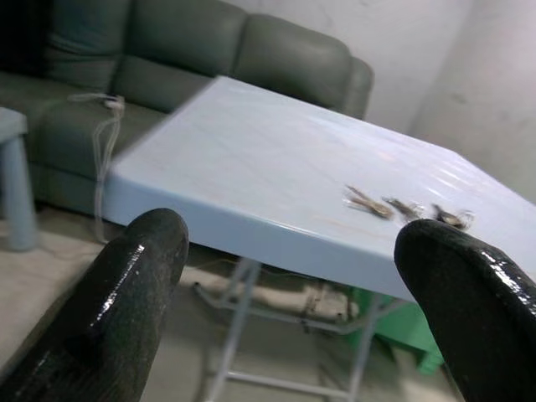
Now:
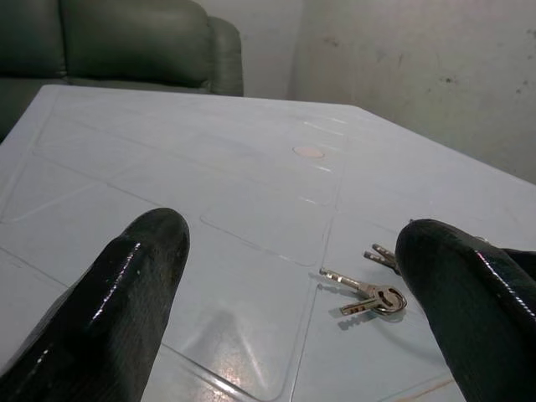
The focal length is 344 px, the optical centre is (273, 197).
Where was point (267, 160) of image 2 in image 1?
[352, 151]
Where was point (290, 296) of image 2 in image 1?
[328, 193]
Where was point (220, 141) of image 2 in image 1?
[324, 133]
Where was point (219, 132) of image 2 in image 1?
[325, 130]
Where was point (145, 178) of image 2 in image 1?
[269, 132]
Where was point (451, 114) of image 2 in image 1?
out of view
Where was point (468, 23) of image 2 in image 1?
out of view
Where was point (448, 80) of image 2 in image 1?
out of view
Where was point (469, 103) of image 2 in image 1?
out of view
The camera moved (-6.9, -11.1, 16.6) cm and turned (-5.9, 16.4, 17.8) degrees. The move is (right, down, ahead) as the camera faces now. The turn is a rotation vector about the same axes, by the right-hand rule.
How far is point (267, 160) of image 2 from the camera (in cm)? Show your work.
Match in image 1: (352, 151)
Lens distortion: small
Without the rotation = (352, 151) rotated by (5.9, -16.4, -17.8) degrees = (231, 109)
Parallax in y = 109 − 160 = -51 px
Pixels from centre = 109 − 197 = -88 px
Depth = (focal length × move down − pixels from centre × move ahead) / parallax = (344 × (-11.1) − (-88) × 16.6) / (-51) = (-3818.4 − (-1460.8)) / (-51) = -2357.6 / (-51) = 46.2 cm
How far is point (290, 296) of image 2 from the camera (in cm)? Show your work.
Match in image 1: (328, 193)
Lens distortion: small
Without the rotation = (328, 193) rotated by (5.9, -16.4, -17.8) degrees = (221, 156)
Parallax in y = 156 − 296 = -140 px
Pixels from centre = 156 − 197 = -41 px
Depth = (focal length × move down − pixels from centre × move ahead) / parallax = (344 × (-11.1) − (-41) × 16.6) / (-140) = (-3818.4 − (-680.6)) / (-140) = -3137.8 / (-140) = 22.4 cm
